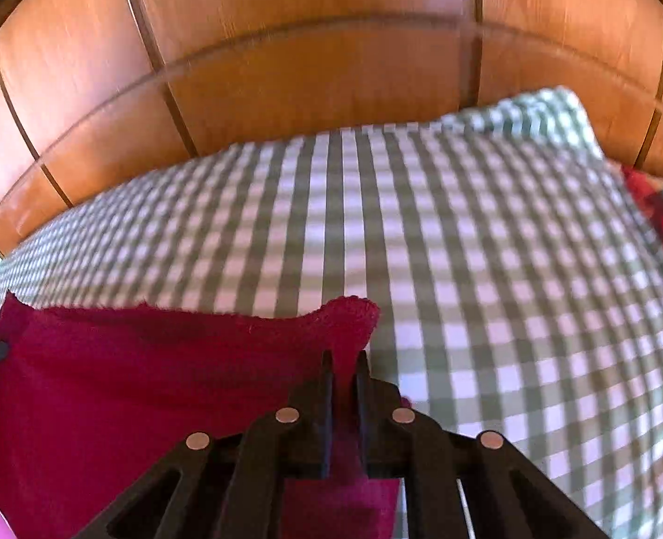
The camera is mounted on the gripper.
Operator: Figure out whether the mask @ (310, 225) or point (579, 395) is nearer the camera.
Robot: No mask in view.
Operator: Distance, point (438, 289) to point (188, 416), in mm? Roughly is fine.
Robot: Around 156 millimetres.
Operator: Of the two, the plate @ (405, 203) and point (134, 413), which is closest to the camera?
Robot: Not visible.
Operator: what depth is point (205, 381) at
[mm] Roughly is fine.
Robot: Around 120 millimetres.
